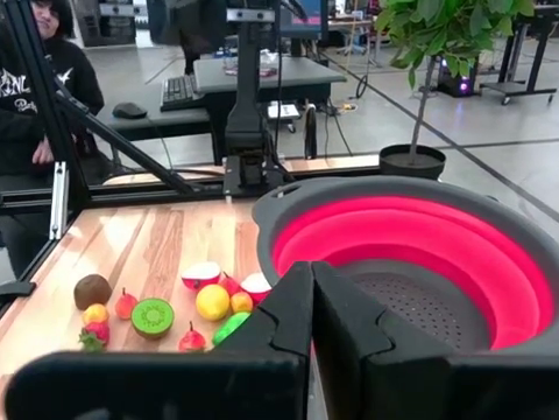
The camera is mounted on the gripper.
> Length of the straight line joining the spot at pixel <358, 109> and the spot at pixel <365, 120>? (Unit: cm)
44.4 cm
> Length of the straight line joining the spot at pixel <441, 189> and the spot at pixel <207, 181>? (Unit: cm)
58.8 cm
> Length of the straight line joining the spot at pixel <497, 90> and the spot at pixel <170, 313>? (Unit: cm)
474.5 cm
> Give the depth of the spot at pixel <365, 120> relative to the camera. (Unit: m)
3.873 m
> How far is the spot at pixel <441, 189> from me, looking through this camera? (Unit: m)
0.305 m
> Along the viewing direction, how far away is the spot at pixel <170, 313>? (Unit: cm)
46.8 cm
